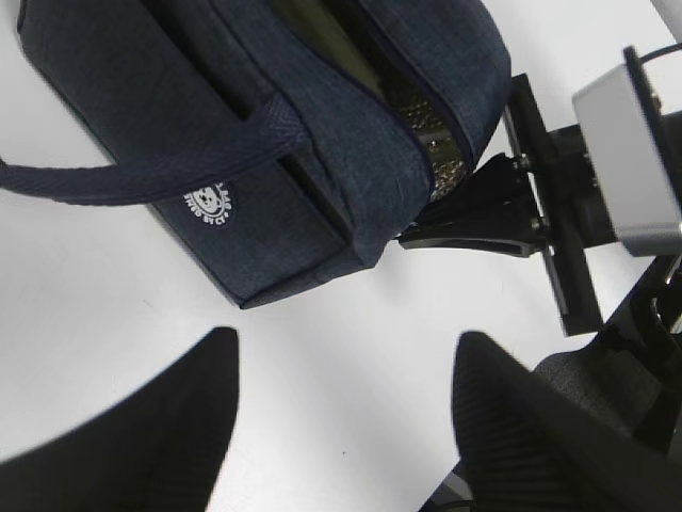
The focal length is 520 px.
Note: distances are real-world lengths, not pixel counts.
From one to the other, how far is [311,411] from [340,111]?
24.5cm

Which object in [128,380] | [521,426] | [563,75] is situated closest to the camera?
[521,426]

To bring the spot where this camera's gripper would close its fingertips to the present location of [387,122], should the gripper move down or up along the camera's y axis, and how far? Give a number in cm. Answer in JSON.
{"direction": "up", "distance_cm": 7.7}

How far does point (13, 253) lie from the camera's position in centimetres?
32.3

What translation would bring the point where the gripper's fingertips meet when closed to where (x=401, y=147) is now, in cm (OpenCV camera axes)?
(2.1, -6.8, 8.6)

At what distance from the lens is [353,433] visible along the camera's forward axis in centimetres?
38.1

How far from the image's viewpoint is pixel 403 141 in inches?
8.16

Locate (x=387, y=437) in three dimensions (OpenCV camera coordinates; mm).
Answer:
(34, 148, 390)

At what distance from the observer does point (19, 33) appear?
1.071ft

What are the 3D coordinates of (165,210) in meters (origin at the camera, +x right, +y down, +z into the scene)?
(-0.107, -0.017, 0.322)

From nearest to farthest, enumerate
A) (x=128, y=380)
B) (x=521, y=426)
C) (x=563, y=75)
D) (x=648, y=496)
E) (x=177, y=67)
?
(x=648, y=496)
(x=521, y=426)
(x=177, y=67)
(x=128, y=380)
(x=563, y=75)

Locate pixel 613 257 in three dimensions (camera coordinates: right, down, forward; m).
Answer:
(0.258, 0.018, 0.501)

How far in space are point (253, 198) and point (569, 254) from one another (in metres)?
0.156

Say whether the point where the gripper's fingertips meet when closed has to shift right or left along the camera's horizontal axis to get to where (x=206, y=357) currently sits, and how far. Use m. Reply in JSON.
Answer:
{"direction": "left", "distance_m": 0.028}

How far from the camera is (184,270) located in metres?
0.358

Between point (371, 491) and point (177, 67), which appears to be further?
point (371, 491)

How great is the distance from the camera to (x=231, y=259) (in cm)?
31.4

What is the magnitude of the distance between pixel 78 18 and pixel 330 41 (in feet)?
0.433

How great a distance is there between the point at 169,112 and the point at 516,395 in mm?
230

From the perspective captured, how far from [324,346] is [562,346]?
22.5cm

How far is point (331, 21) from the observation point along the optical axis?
0.992ft

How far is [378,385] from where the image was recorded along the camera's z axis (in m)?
0.396

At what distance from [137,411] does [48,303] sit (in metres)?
0.287

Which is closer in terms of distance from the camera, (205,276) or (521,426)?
(521,426)

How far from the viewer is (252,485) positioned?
1.143ft

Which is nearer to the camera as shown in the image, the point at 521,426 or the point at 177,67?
the point at 521,426

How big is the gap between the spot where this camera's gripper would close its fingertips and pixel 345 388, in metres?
0.276
